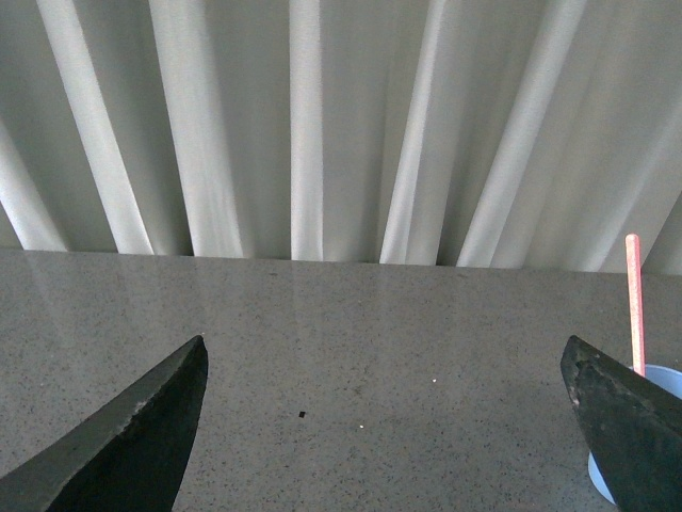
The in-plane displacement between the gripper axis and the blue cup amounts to 244 mm to the right and 174 mm down.
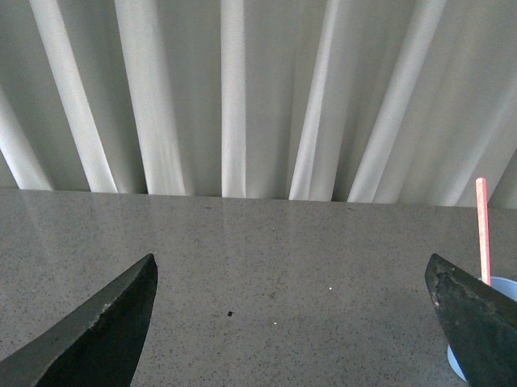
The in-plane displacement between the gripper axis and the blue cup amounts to 245 mm to the right and 174 mm down.
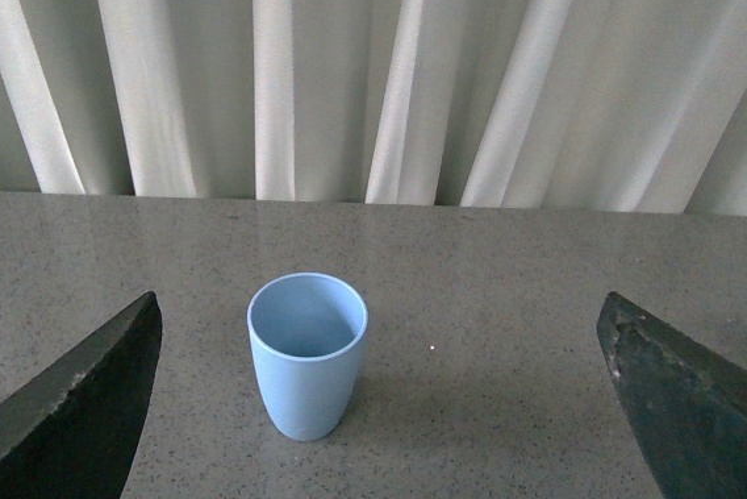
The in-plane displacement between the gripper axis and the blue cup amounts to 22 mm to the left and 201 mm down.
